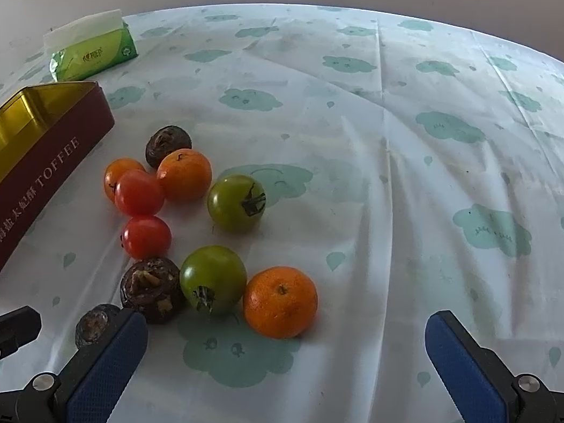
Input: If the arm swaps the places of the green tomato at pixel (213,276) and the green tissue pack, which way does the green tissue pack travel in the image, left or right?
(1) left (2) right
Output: 2
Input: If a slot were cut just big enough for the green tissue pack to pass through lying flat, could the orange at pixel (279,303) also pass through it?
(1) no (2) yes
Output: 2
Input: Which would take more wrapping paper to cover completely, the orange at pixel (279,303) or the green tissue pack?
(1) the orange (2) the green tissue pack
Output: 2
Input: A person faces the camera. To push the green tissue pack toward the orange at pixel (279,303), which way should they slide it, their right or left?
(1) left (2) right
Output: 1
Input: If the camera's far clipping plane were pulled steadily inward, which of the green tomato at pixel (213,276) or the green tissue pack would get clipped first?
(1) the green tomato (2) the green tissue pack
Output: 2
